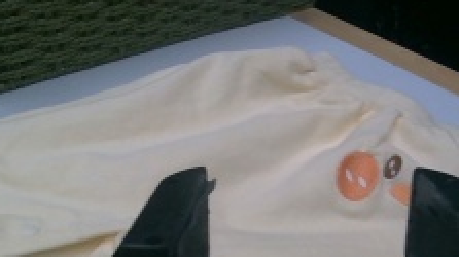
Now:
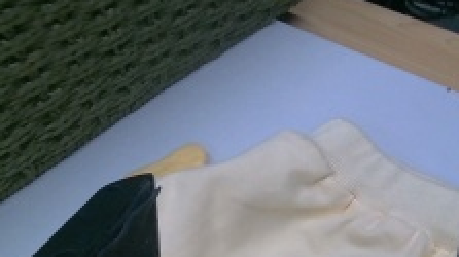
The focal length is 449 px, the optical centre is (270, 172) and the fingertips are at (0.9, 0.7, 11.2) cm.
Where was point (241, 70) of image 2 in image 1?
[261, 34]
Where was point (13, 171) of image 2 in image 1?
[114, 45]
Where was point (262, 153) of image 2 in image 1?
[276, 50]
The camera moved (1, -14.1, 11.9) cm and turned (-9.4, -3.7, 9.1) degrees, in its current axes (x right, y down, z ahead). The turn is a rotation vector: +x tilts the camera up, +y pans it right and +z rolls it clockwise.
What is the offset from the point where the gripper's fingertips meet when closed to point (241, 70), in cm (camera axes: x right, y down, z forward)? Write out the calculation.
Same point in image 1: (261, 34)
Lens distortion: small
With the camera's turn undone = (261, 34) rotated by (9.4, 3.7, -9.1) degrees = (261, -50)
Parallax in y = -50 - 70 = -120 px
Pixels from centre = -50 - 172 = -222 px
Depth = (focal length × move down - pixels from centre × move ahead) / parallax = (449 × (-14.1) - (-222) × 11.9) / (-120) = (-6330.9 - (-2641.8)) / (-120) = -3689.1 / (-120) = 30.7 cm
Right of the camera = (x - centre x) × depth / focal length = (241 - 270) × 30.7 / 449 = -2.0 cm
Down from the camera = (y - centre y) × depth / focal length = (70 - 172) × 30.7 / 449 = -7.0 cm
From the fingertips = (right, down, depth) - fingertips = (-2.0, -7.0, 30.7) - (0.9, 0.7, 11.2) = (-2.9, -7.7, 19.5) cm
Between the fingers? no
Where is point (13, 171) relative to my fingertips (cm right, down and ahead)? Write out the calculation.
Same point in image 1: (114, 45)
Lens distortion: small
With the camera's turn undone = (114, 45) rotated by (9.4, 3.7, -9.1) degrees = (113, -9)
Parallax in y = -9 - 171 = -180 px
Pixels from centre = -9 - 172 = -181 px
Depth = (focal length × move down - pixels from centre × move ahead) / parallax = (449 × (-14.1) - (-181) × 11.9) / (-180) = (-6330.9 - (-2153.9)) / (-180) = -4177 / (-180) = 23.2 cm
Right of the camera = (x - centre x) × depth / focal length = (13 - 270) × 23.2 / 449 = -13.3 cm
Down from the camera = (y - centre y) × depth / focal length = (171 - 172) × 23.2 / 449 = -0.1 cm
From the fingertips = (right, down, depth) - fingertips = (-13.3, -0.1, 23.2) - (0.9, 0.7, 11.2) = (-14.2, -0.8, 12.0) cm
Between the fingers? no
